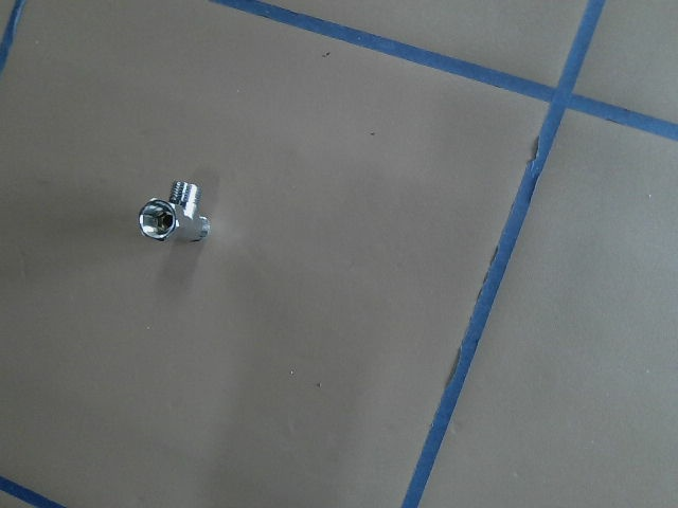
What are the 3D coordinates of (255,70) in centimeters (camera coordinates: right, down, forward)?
(-6.0, -13.0, 34.8)

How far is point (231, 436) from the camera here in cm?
34.4

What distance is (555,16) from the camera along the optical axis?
0.322 meters

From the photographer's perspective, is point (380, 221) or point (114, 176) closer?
point (380, 221)

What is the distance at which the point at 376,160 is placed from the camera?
336mm

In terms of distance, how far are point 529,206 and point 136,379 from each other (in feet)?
0.983

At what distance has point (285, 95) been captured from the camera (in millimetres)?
345

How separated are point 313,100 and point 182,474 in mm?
281

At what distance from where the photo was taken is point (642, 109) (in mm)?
314

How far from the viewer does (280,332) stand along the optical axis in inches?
13.44

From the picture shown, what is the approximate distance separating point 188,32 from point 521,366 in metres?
0.330

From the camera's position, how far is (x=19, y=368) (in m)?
0.366

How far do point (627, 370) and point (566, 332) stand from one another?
0.145ft

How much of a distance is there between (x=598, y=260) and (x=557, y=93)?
112 mm

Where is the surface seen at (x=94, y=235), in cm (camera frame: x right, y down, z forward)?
(-18.1, -1.3, 36.1)

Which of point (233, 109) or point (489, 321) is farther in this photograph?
point (233, 109)

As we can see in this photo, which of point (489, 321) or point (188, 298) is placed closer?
point (489, 321)

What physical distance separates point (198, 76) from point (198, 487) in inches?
11.56

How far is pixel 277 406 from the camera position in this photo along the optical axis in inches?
13.40

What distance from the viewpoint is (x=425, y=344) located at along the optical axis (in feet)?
1.078

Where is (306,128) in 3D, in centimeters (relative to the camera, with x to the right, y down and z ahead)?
(-2.4, -8.7, 34.2)
